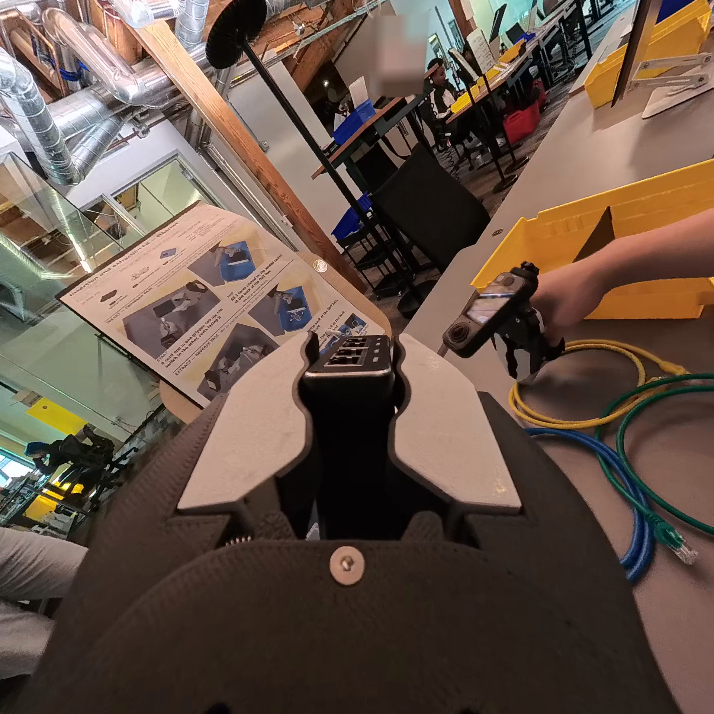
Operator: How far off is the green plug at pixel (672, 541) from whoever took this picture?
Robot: 24.4 centimeters
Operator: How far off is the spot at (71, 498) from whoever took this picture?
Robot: 410.2 centimeters
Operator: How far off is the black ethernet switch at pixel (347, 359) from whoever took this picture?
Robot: 11.1 centimeters
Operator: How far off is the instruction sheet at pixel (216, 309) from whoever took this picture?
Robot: 45.2 centimeters
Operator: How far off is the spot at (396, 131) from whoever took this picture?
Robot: 408.0 centimeters
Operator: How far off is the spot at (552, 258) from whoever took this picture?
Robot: 62.0 centimeters
